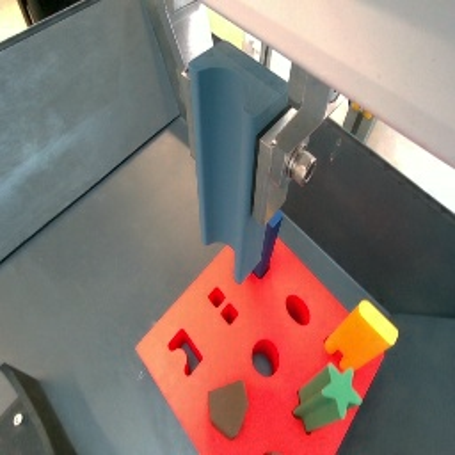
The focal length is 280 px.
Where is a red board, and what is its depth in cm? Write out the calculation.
Pixel: (221, 320)
Edge pixels: (143, 361), (322, 345)
Span in the image = sqrt((322 - 143)^2 + (361 - 345)^2) = 180 px
Actual span ≈ 22.9 cm
Depth = focal length * actual span / span in the image = 280 * 22.9 / 180 = 35.6 cm
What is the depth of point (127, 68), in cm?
53.2
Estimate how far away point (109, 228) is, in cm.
48.0
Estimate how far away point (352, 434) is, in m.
0.344
